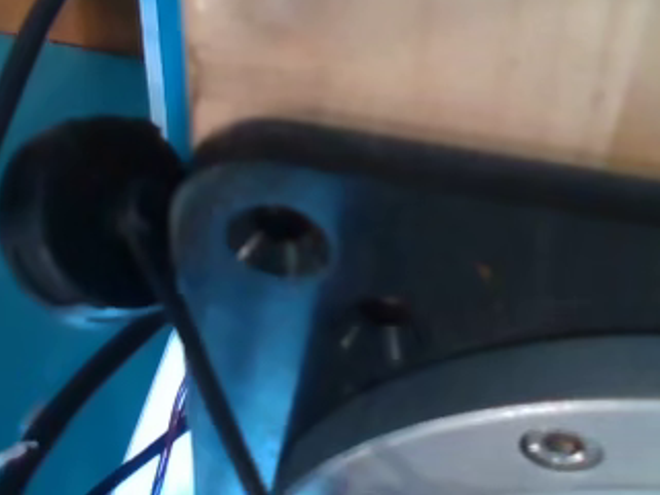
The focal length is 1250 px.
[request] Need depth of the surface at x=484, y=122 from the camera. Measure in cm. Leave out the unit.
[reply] 12.5
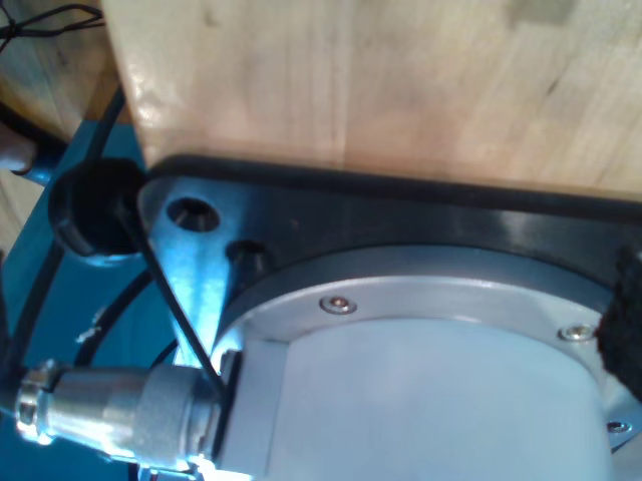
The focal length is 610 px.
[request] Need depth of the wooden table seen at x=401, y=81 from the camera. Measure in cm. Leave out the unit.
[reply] 10.6
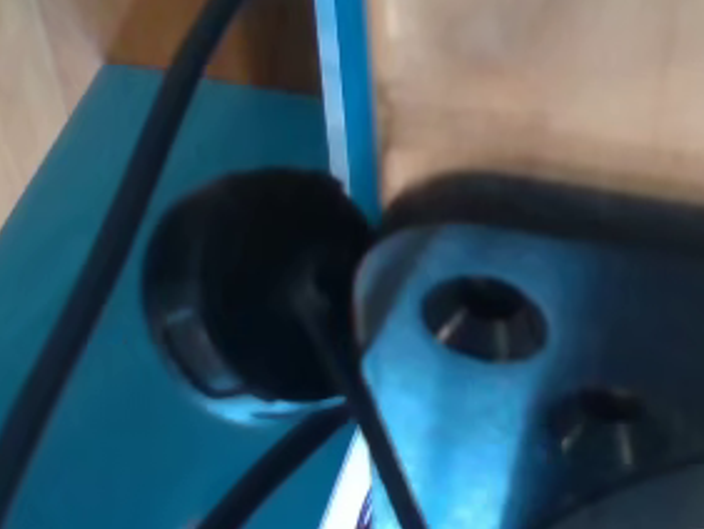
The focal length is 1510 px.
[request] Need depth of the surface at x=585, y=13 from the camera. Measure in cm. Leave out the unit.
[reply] 11.5
